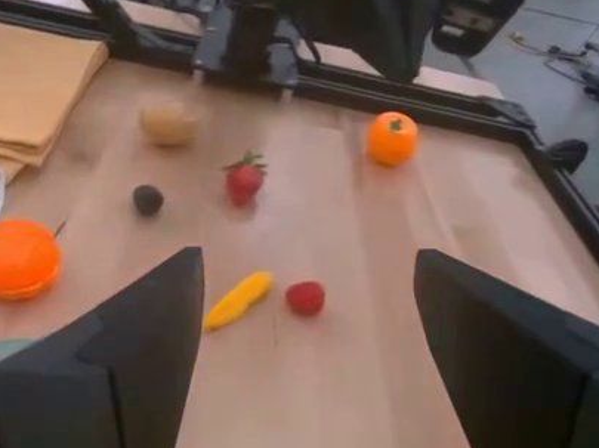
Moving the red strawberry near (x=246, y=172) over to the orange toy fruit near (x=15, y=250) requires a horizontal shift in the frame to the left.
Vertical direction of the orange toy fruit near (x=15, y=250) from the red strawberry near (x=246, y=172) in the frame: down
